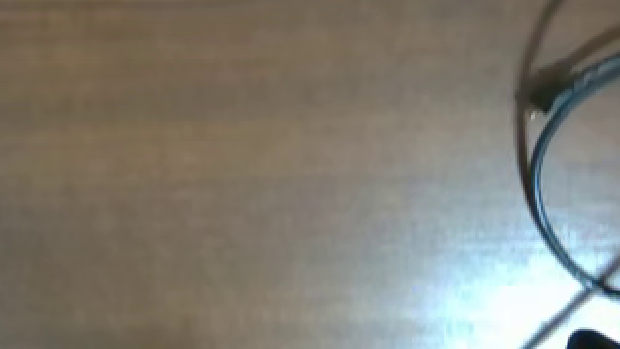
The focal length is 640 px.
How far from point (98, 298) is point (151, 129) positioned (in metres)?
0.10

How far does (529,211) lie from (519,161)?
2.9 cm

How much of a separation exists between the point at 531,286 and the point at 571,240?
0.112ft

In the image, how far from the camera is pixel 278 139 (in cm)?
35.5

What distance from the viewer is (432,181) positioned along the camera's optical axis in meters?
0.37

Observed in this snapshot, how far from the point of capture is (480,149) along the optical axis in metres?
0.36

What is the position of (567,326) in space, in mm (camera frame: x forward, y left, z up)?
(392, -147, -87)

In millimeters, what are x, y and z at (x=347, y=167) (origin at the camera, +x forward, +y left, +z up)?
(361, -20, 4)

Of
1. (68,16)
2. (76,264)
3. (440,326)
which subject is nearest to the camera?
(68,16)

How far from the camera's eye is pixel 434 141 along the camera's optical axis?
362 mm

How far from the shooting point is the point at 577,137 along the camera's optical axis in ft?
1.20

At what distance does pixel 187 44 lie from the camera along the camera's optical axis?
13.38 inches

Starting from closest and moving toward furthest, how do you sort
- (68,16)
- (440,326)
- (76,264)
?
(68,16) < (76,264) < (440,326)

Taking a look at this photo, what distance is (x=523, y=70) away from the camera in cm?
35.6

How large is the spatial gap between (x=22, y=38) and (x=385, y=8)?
19.7 cm

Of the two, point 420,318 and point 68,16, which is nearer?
point 68,16

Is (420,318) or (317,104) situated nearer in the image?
(317,104)

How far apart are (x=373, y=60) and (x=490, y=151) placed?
0.08 meters

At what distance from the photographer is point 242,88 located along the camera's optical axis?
0.35 m

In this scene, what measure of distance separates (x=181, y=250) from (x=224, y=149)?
64 mm

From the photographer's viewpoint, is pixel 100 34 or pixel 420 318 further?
pixel 420 318

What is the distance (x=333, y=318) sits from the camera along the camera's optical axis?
1.251 ft

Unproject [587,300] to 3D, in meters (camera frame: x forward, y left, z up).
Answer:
(0.389, -0.157, -0.071)
